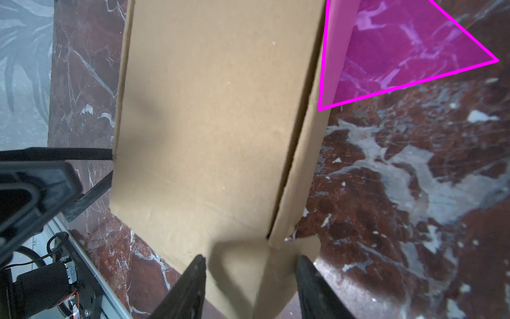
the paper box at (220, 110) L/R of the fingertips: Left.
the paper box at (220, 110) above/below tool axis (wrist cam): Up 67 millimetres.
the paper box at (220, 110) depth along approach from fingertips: 33 millimetres.
